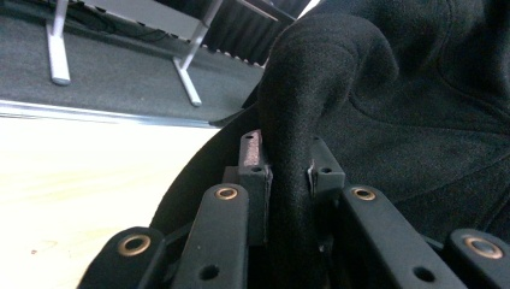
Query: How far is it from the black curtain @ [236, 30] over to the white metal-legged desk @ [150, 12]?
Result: It comes to 39.8 in.
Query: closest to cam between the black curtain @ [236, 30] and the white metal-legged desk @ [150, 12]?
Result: The white metal-legged desk sits closer.
